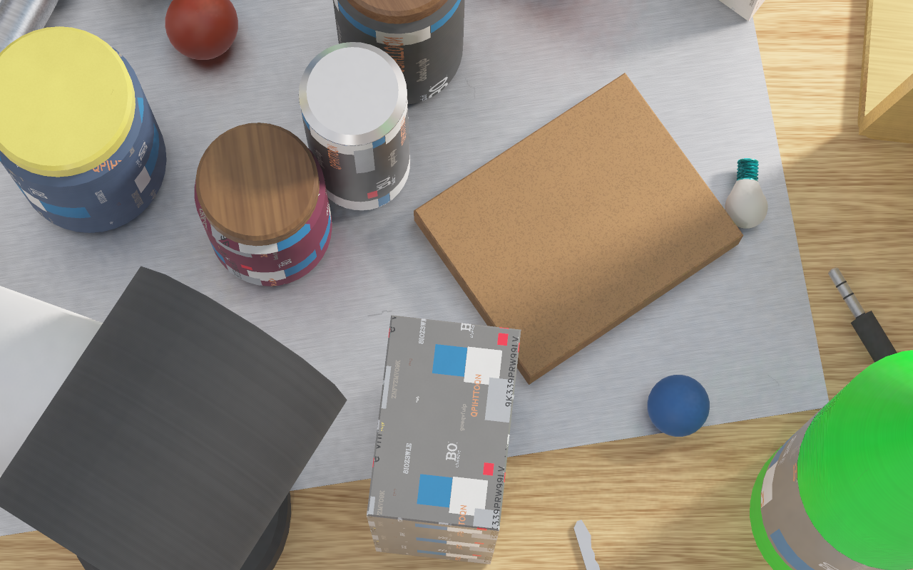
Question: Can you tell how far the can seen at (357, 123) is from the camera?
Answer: 105.4 cm

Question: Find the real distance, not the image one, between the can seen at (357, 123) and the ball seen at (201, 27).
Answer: 15.5 cm

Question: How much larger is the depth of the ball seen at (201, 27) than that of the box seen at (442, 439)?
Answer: 17.7 cm

